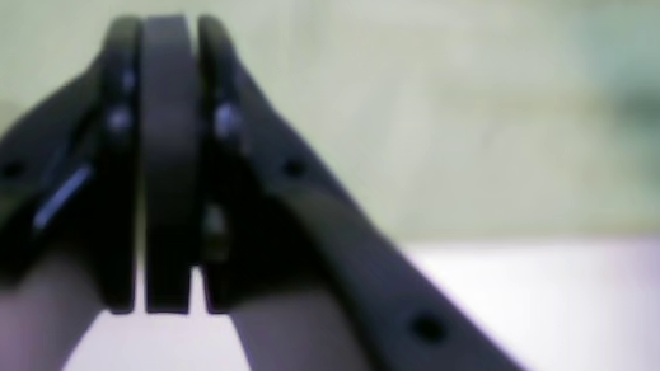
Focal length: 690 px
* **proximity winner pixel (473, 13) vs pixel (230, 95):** Pixel (230, 95)
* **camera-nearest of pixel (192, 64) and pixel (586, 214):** Pixel (192, 64)
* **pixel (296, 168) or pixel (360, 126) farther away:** Pixel (360, 126)
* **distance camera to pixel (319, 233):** 7.7 centimeters
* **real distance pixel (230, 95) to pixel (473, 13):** 14.3 centimeters
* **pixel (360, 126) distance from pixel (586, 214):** 8.8 centimeters
